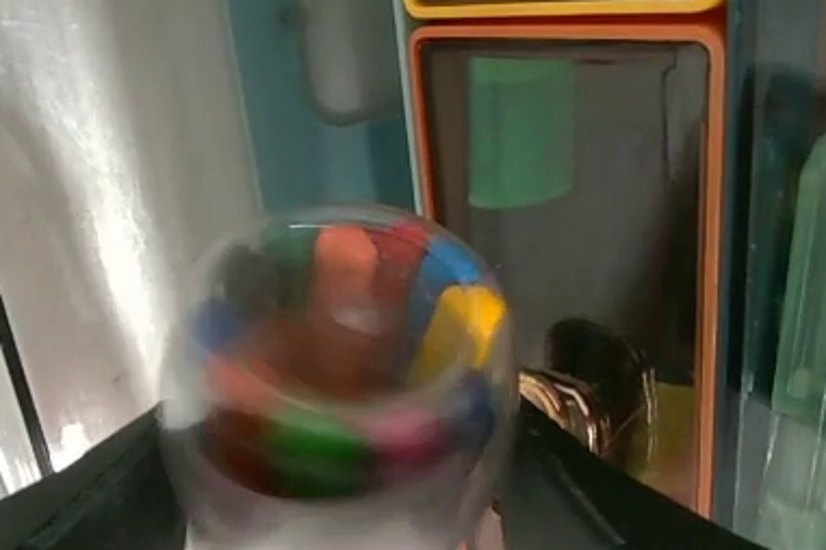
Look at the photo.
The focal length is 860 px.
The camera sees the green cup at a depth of 15.8 centimetres.
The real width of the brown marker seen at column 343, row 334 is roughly 1.0 centimetres.
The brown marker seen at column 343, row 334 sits 13.0 centimetres from the camera.
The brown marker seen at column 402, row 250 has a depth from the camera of 13.7 centimetres.
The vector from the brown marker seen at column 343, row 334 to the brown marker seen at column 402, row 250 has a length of 1.7 centimetres.
